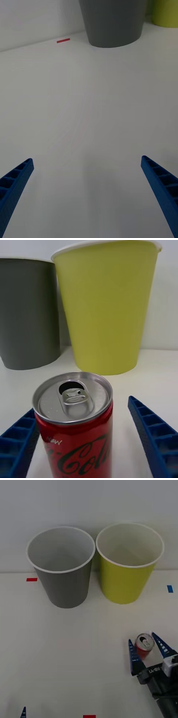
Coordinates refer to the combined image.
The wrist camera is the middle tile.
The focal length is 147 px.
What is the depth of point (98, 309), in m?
0.247
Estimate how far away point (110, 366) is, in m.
0.304
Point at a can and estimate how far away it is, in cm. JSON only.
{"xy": [74, 422], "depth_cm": 7.6}
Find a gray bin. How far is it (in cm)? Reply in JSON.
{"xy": [28, 310], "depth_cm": 30.0}
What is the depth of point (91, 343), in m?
0.284
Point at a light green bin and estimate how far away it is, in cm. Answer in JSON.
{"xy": [105, 307], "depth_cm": 24.4}
